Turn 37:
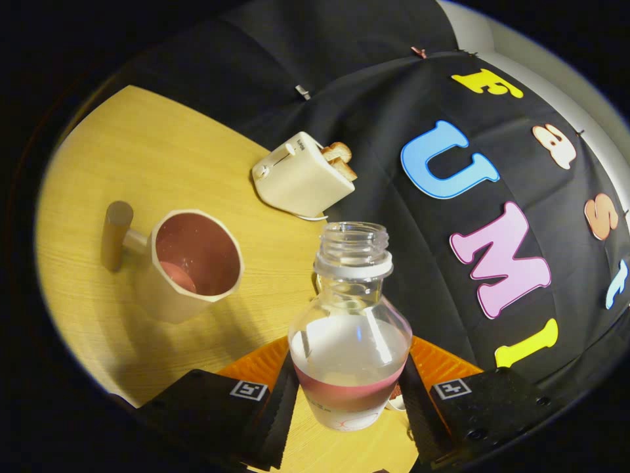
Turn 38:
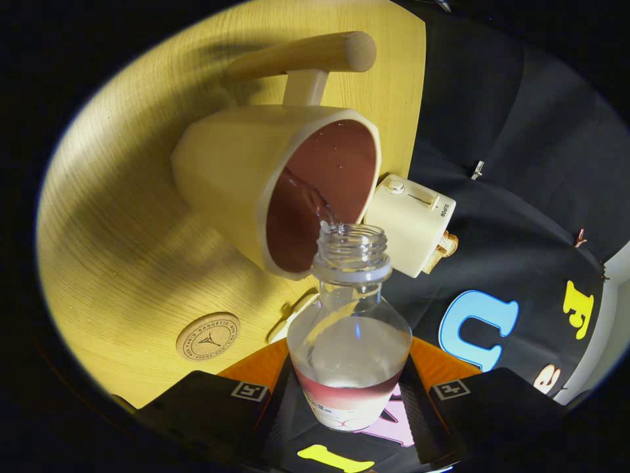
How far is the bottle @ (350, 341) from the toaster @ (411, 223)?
320 mm

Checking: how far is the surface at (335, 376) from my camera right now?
78 mm

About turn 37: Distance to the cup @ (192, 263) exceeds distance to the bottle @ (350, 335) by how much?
111 mm

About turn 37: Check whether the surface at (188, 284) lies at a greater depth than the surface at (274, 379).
yep

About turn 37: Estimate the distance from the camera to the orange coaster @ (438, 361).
79 mm

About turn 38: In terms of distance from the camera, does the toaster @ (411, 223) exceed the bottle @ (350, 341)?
yep

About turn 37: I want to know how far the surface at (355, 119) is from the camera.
786 mm

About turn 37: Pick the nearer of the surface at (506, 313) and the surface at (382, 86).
the surface at (506, 313)

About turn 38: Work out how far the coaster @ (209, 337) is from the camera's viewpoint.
203 mm

